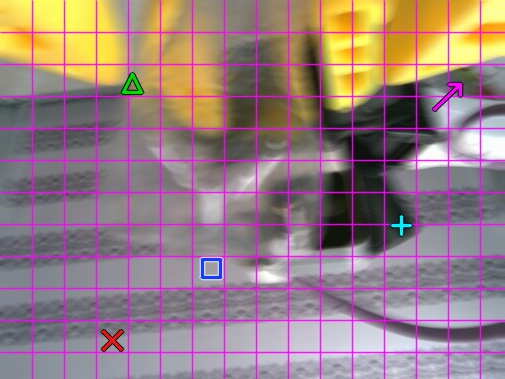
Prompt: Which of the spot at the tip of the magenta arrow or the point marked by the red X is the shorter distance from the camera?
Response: The point marked by the red X

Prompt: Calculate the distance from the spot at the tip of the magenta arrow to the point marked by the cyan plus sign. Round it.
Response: 62 centimetres

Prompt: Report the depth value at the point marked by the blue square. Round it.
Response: 57 centimetres

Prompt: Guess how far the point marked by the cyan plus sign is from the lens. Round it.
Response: 22 centimetres

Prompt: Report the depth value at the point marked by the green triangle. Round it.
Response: 68 centimetres

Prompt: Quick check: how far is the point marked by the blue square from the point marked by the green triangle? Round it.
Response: 44 centimetres

